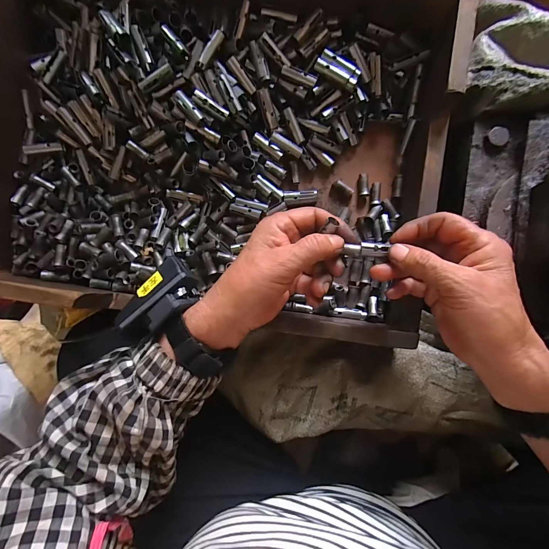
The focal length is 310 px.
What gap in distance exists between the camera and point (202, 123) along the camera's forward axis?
0.31 meters

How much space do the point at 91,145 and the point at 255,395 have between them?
331 mm

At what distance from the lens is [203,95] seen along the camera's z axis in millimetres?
301

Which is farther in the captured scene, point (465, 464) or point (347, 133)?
point (465, 464)

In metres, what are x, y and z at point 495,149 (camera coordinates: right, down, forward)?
(0.218, -0.124, 0.307)

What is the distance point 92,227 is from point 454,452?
1.918 ft

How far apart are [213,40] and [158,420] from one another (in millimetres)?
348

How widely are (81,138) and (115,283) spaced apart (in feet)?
0.53

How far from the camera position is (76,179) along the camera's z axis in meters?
0.34

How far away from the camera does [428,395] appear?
0.32 m

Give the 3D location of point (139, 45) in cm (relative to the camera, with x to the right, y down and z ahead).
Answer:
(-12.8, -21.8, 29.5)

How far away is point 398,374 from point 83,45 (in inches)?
18.24

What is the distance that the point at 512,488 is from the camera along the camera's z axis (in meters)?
0.41

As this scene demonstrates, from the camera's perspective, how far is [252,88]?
316 mm

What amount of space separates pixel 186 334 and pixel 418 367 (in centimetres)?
24.4

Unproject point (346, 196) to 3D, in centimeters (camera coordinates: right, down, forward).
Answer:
(8.0, -8.8, 34.8)

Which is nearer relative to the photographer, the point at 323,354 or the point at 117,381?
the point at 117,381

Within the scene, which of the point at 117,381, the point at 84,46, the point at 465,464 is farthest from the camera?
the point at 465,464

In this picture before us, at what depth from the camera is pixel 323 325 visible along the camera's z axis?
30.0 centimetres

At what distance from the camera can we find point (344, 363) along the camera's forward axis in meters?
0.34

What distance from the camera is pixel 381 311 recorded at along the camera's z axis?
338 mm

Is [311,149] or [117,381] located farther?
[311,149]

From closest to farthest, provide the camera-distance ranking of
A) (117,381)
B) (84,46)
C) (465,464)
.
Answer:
(117,381) → (84,46) → (465,464)
